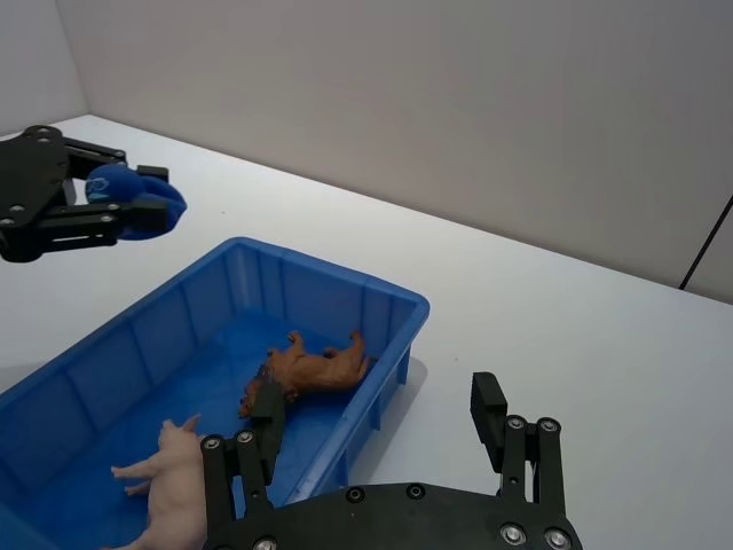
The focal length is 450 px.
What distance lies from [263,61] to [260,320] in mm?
386

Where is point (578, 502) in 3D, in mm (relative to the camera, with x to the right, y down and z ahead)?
(134, 142, 279)

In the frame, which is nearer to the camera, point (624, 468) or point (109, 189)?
point (109, 189)

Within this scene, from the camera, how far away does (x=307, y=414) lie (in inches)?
12.56

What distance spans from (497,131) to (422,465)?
36.0 cm

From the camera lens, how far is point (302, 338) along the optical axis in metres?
0.378

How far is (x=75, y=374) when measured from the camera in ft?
0.875

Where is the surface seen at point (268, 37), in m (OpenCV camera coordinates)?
(-0.124, -0.307, 0.576)

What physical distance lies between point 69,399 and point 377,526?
0.242 meters

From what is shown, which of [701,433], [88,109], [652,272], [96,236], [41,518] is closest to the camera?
[96,236]

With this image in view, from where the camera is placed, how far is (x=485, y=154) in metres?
0.511

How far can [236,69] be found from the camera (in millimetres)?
627

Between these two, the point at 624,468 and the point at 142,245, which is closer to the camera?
the point at 624,468

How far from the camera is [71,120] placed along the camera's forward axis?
31.93 inches

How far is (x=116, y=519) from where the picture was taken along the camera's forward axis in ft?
0.845

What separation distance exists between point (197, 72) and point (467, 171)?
1.419 ft

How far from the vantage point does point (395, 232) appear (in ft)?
1.765

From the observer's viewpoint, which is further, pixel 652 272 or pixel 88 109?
pixel 88 109

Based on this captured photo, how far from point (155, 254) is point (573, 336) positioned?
425 mm

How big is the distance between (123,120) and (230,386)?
68.8 centimetres

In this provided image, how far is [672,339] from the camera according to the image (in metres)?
0.404

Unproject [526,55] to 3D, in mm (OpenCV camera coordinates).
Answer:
(159, -217, 440)

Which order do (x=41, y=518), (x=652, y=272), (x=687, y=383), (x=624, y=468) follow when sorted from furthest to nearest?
(x=652, y=272)
(x=687, y=383)
(x=624, y=468)
(x=41, y=518)
